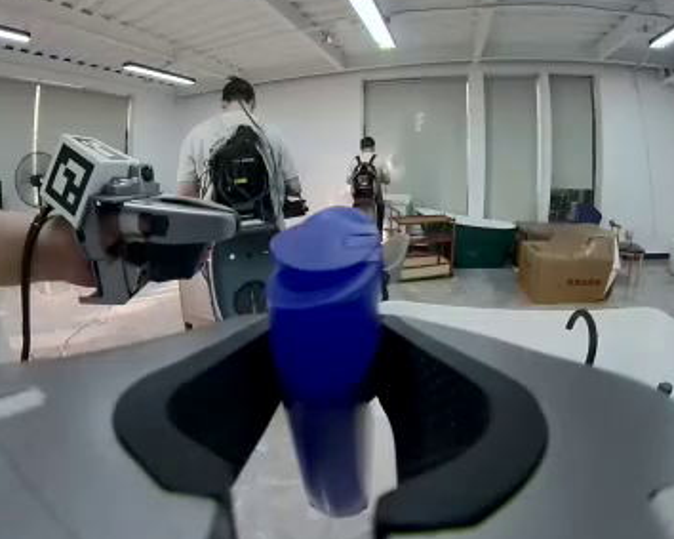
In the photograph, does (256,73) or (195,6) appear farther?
(256,73)

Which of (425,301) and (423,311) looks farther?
(425,301)

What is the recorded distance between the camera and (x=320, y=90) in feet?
12.999

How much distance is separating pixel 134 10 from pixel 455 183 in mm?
4705

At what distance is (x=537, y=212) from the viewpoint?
3566mm

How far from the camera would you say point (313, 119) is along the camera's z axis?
4165mm

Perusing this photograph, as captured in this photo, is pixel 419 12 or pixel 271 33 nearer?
pixel 419 12

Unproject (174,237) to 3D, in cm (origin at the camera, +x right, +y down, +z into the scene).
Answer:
(-14.4, -2.2, 23.6)

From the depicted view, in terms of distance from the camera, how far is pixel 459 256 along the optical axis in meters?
3.442

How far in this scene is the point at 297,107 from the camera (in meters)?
4.180

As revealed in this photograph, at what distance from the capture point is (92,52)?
263.1cm

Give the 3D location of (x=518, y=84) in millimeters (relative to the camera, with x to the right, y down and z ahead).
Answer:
(2661, -2439, 3098)

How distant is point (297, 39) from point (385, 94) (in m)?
1.587

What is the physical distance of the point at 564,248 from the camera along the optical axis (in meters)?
2.410

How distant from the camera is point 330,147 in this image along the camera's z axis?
423.5cm

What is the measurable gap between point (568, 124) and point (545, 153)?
0.602 m

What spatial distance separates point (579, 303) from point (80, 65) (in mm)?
7540
